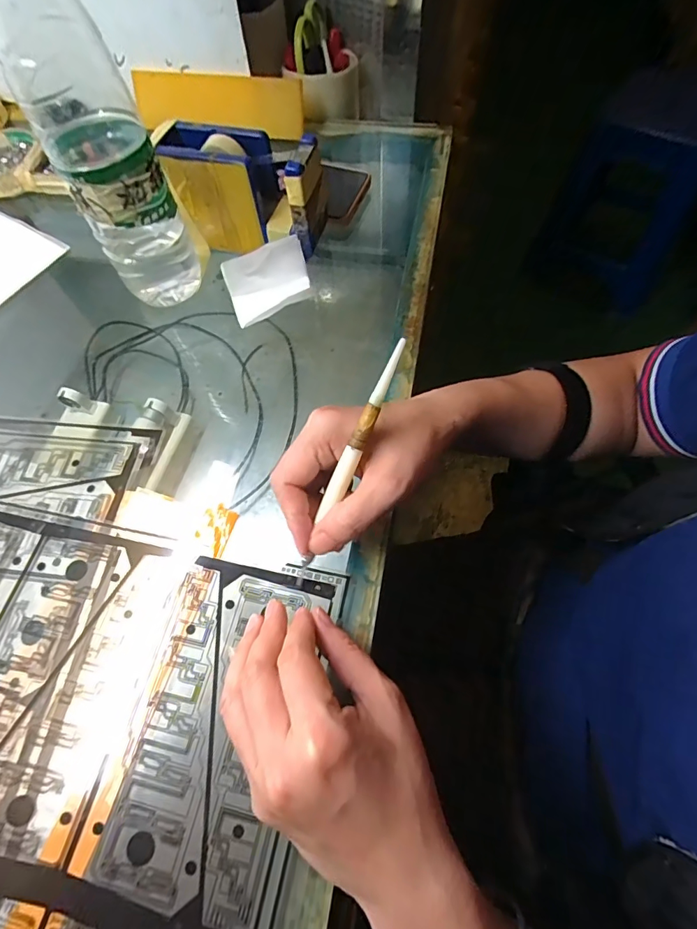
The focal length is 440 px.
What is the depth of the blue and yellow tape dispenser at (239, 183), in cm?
36.2
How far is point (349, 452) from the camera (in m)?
0.239
